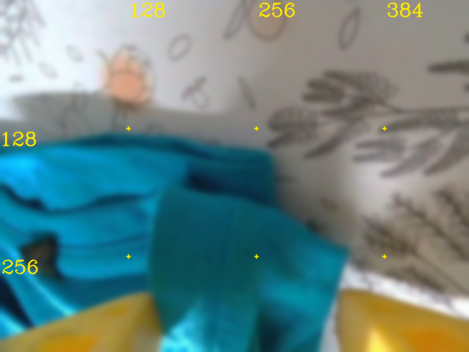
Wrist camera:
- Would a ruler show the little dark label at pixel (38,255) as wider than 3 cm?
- no
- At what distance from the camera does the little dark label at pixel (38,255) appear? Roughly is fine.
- I'd estimate 13 cm.
